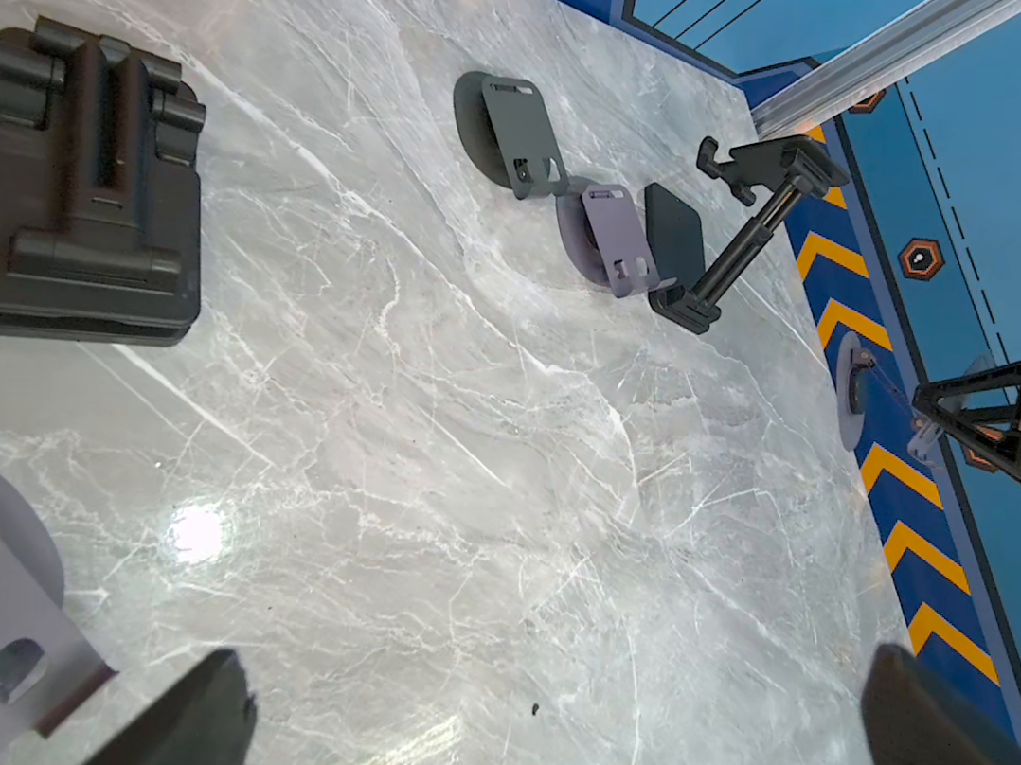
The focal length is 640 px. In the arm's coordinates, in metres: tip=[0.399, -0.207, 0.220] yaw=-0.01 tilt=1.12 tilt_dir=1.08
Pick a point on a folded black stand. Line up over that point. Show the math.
Folded black stand: pixel (86, 186)
Going straight down, the gripper lands at: (170, 672)
Error right in the image: about -0.070 m
Error up in the image: about 0.143 m
Image right, in the arm's axes = (cos(yaw), sin(yaw)) = (cos(-0.01), sin(-0.01)) = (1.000, -0.010)
Image up, in the arm's axes = (-sin(yaw), cos(yaw)) = (0.010, 1.000)
Move = error right * image right + error up * image up = -0.070 * (1.000, -0.010) + 0.143 * (0.010, 1.000) = (-0.069, 0.144) m
New position = tip + move = (0.399, -0.207) + (-0.069, 0.144) = (0.330, -0.063) m
Distance to move = sqrt((-0.069)^2 + 0.144^2) = 0.160 m
Lined up before the move (within 0.02 m)? 0.160 >= 0.02, so no
